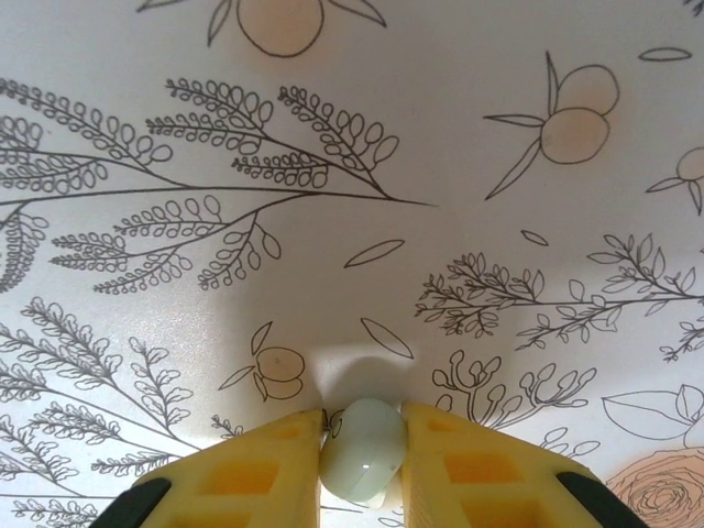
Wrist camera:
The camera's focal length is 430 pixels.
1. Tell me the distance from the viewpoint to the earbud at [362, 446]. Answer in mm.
79 mm.
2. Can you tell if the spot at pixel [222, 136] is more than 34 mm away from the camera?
Yes.
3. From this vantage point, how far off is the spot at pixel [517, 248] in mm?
76 mm.
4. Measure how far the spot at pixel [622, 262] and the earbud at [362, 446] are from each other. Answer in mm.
59 mm.
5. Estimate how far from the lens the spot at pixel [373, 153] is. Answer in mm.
67 mm.
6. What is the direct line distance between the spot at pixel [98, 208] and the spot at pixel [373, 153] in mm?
45 mm.
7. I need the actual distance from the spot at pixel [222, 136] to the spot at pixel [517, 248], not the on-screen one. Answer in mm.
53 mm.
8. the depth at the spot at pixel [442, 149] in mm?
68 mm.
